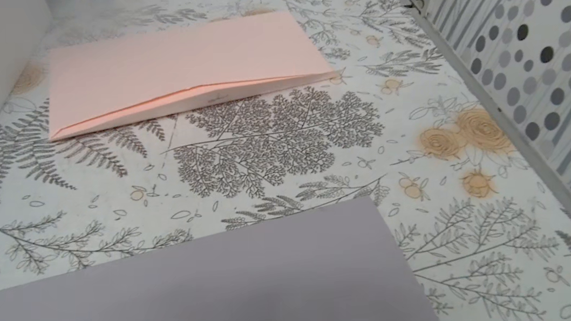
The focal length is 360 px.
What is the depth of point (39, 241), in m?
0.204
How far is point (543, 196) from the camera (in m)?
0.236
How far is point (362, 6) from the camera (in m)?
0.375
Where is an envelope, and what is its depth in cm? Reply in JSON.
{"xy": [136, 77], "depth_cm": 29.0}
